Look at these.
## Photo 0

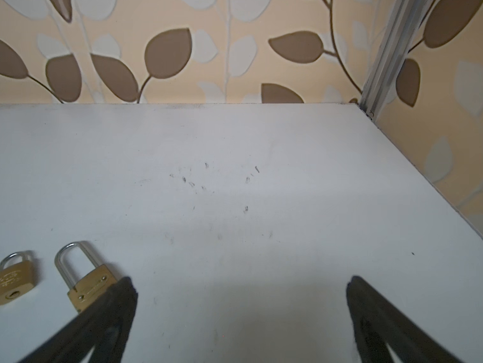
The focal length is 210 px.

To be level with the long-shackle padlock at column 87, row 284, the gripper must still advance 5.4 cm.
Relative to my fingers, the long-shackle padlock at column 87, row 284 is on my left.
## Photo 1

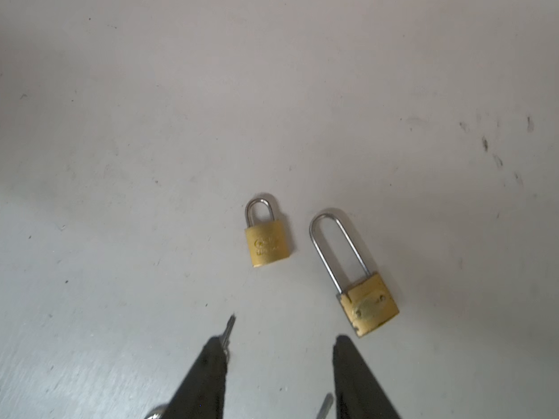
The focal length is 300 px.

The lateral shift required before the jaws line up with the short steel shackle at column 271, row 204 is 0.3 cm left.
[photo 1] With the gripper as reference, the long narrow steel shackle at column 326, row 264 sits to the right.
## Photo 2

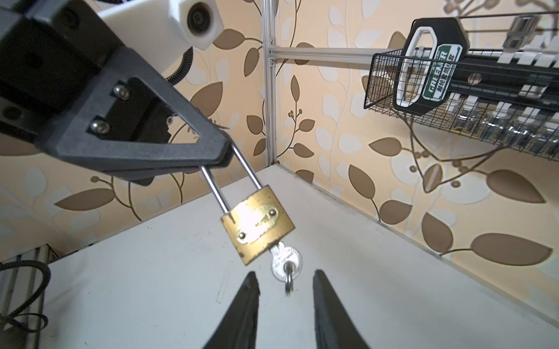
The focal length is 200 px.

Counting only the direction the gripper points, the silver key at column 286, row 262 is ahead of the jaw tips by 0.7 cm.
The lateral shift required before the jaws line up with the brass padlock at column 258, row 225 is 1.2 cm left.
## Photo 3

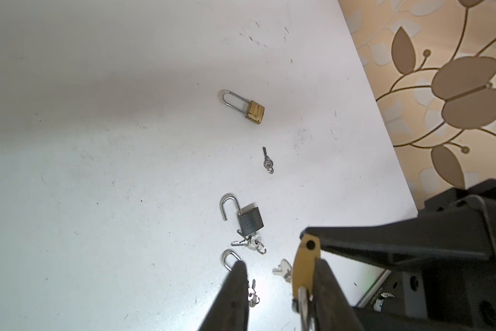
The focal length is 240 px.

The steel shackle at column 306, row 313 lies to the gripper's right.
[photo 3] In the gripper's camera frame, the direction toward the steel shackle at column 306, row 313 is down.
